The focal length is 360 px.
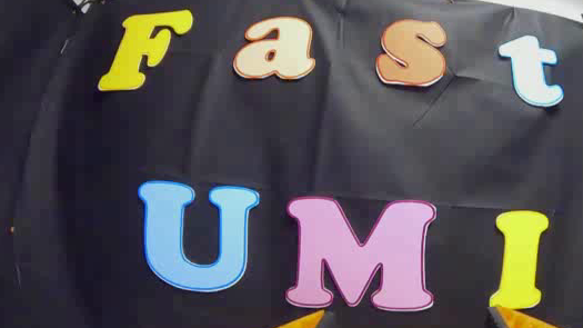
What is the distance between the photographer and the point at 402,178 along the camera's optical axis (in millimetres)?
666

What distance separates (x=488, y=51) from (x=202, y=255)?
32.44 inches

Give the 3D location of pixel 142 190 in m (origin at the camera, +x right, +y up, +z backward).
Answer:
(-0.345, -0.067, -0.751)

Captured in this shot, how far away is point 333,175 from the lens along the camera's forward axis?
2.262 ft

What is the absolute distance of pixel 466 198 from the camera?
0.64m

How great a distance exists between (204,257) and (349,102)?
18.61 inches

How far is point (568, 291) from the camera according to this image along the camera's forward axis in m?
0.56

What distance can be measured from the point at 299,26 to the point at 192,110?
1.052 feet

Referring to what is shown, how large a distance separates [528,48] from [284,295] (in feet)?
2.83

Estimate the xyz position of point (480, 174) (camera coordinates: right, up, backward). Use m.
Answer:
(0.382, -0.025, -0.642)

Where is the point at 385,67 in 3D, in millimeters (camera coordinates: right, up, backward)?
(197, 241, -721)

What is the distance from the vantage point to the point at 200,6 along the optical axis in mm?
816

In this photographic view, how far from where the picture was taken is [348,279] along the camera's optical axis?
65.5cm

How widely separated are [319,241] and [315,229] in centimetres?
2.8

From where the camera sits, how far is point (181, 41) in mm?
802

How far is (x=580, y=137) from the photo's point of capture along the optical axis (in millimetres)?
614

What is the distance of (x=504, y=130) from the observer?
25.56 inches

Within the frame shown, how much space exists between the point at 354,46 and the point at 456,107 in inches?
10.81
